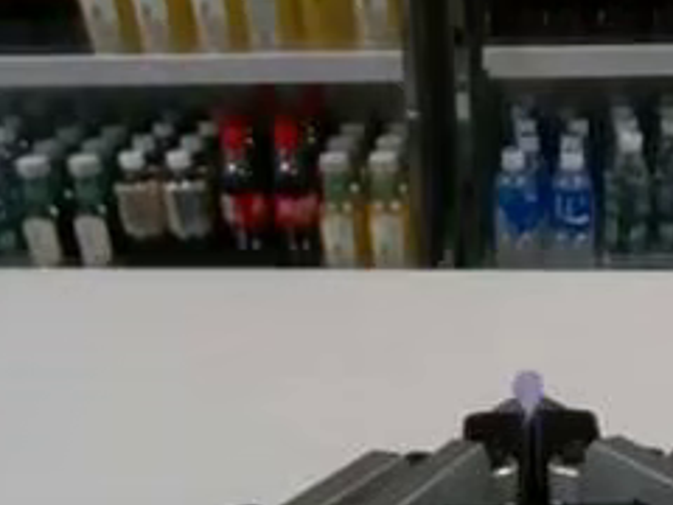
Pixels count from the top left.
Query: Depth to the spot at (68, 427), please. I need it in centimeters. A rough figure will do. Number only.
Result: 40
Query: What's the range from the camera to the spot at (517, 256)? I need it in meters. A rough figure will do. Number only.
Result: 1.30
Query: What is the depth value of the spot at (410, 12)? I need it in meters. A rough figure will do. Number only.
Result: 1.13
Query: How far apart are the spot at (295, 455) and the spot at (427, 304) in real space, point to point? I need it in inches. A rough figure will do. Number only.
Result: 5
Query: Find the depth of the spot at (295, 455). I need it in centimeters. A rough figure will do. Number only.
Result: 36
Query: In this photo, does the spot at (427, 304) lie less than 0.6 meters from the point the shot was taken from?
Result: Yes
